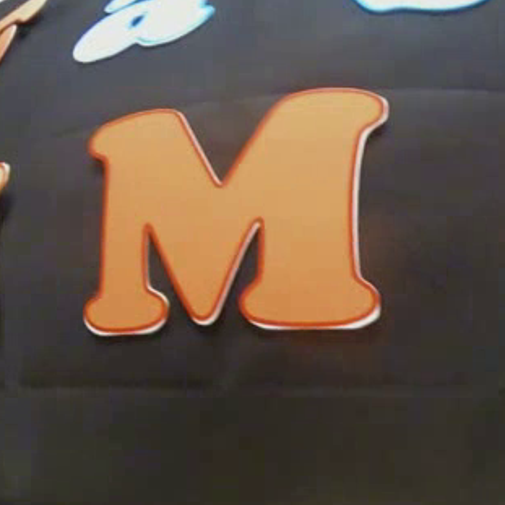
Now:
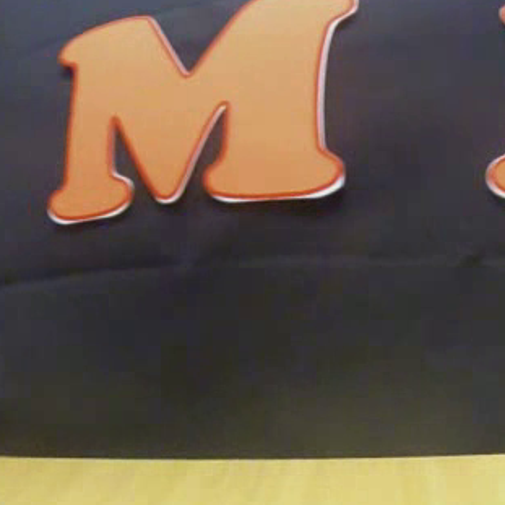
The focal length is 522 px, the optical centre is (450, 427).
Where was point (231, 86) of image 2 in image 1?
[264, 202]
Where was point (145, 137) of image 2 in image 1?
[179, 250]
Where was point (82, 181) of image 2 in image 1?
[117, 291]
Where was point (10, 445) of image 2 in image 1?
out of view
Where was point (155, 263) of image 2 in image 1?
[192, 384]
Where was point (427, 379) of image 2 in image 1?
[463, 502]
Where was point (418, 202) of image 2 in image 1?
[453, 329]
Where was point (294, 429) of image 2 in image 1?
out of view
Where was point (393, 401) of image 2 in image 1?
out of view
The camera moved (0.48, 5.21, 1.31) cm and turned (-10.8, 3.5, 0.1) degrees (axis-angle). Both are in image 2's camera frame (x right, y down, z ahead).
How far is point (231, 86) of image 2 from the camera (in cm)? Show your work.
Same point in image 1: (264, 202)
Lens distortion: too large to triangulate
Depth ≈ 40.8 cm
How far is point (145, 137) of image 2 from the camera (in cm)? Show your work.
Same point in image 1: (179, 250)
Lens distortion: too large to triangulate
Depth ≈ 41.9 cm
